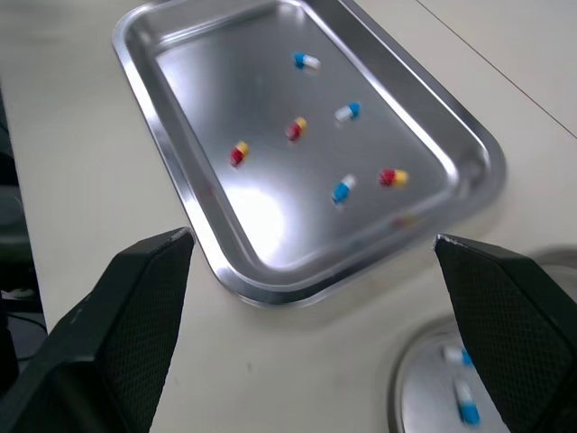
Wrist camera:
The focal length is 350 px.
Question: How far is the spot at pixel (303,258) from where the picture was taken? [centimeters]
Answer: Roughly 23 centimeters.

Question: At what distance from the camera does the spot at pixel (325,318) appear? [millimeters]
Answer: Roughly 209 millimeters.

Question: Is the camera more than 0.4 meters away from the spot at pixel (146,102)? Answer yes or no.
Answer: No

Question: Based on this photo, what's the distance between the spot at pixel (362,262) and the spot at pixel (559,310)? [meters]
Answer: ~0.15 meters

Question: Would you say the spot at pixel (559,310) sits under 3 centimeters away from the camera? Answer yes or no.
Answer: No

